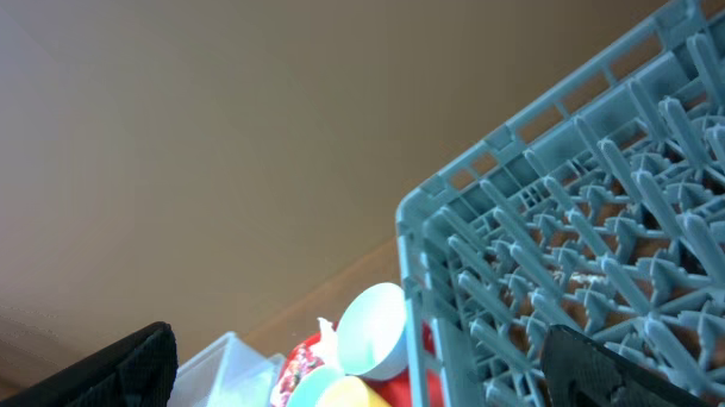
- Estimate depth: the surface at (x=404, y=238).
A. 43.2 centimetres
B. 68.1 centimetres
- A
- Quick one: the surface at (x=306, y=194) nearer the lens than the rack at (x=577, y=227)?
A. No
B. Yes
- A
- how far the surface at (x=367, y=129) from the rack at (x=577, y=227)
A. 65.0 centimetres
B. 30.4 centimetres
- B
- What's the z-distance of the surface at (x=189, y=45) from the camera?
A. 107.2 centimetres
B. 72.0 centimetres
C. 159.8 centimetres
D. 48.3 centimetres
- D
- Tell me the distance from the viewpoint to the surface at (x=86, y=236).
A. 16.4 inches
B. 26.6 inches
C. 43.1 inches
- B
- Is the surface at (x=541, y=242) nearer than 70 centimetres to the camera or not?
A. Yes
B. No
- A
